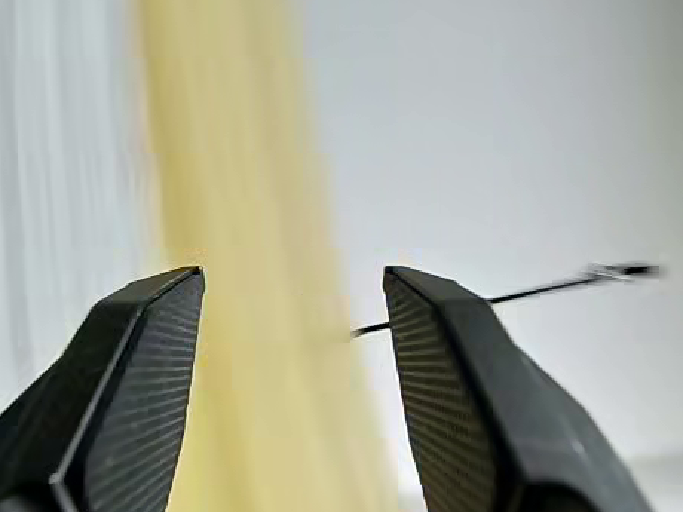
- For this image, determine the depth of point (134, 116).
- Maybe 27.2 centimeters.
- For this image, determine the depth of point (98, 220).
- Maybe 22.4 centimeters.
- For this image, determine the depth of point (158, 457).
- Maybe 7.2 centimeters.
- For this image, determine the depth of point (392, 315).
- Maybe 9.5 centimeters.
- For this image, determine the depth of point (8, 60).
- Maybe 18.3 centimeters.
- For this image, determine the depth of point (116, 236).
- Maybe 23.6 centimeters.
